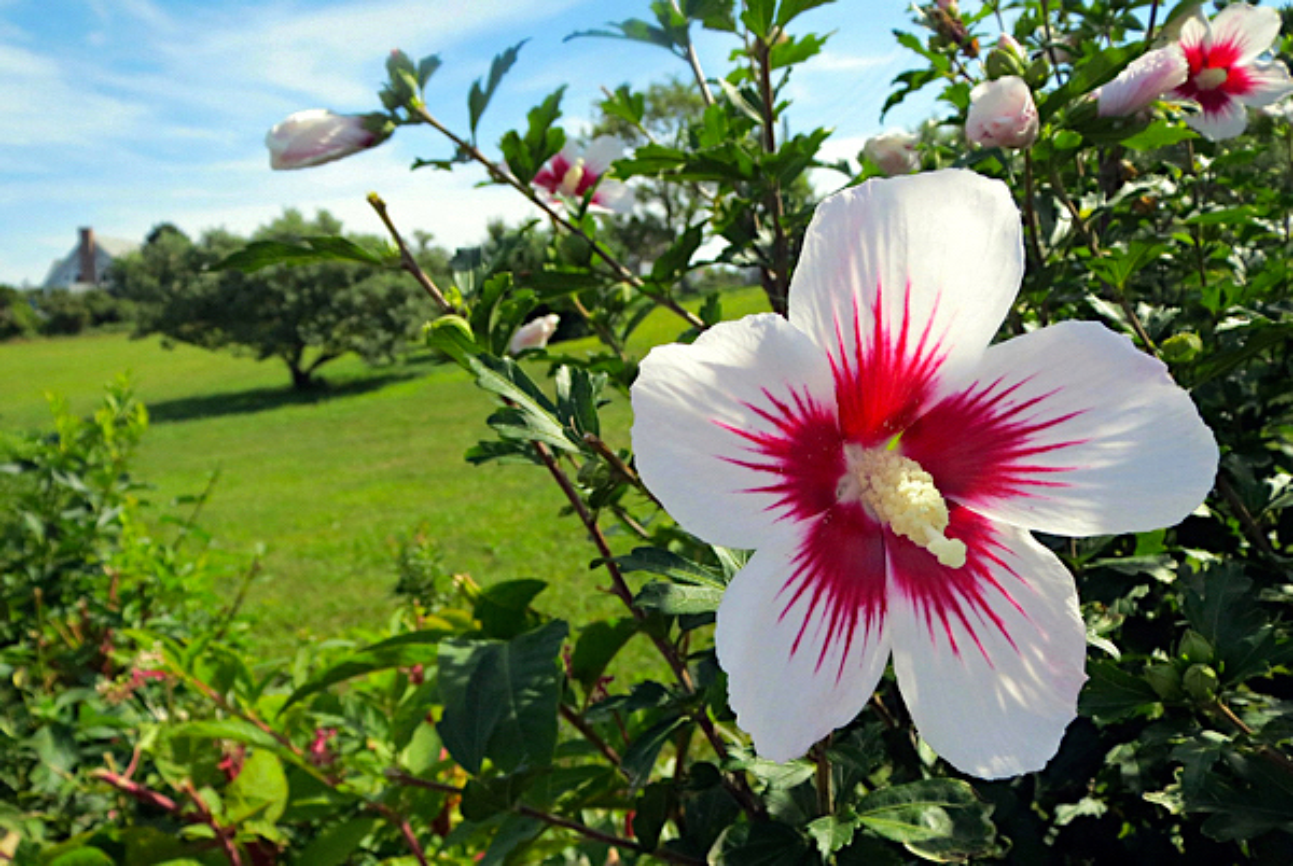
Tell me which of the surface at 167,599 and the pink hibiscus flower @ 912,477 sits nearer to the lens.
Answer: pink hibiscus flower @ 912,477
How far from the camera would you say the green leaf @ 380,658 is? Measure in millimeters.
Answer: 230
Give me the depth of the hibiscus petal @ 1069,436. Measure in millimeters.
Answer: 198
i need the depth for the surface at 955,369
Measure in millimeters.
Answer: 199
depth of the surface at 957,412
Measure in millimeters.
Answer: 201
